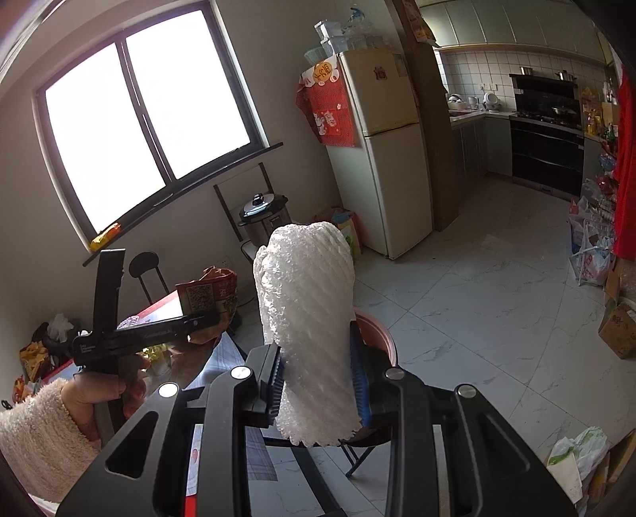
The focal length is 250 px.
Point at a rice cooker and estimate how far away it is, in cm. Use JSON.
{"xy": [266, 212], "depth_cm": 125.2}
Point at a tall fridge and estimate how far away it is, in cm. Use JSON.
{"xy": [381, 175], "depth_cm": 128.3}
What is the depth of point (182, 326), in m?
0.199
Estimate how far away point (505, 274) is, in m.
1.201
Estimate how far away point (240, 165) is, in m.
1.441
